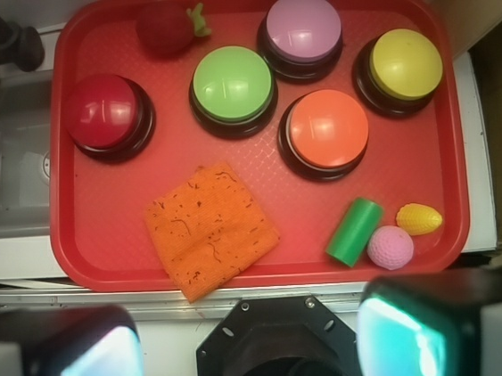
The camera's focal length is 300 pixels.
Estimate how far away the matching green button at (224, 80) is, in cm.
27.1
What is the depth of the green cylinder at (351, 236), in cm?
27.4
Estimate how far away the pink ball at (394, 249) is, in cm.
26.7
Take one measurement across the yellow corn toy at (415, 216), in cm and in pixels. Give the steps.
Actual span ≈ 3.9 cm
Edges: (402, 207), (434, 231)
Apparent span = √((434 - 402)² + (231 - 207)²) = 40 px
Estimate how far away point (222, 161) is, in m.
0.28
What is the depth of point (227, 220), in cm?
27.5
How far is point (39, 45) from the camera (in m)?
0.29
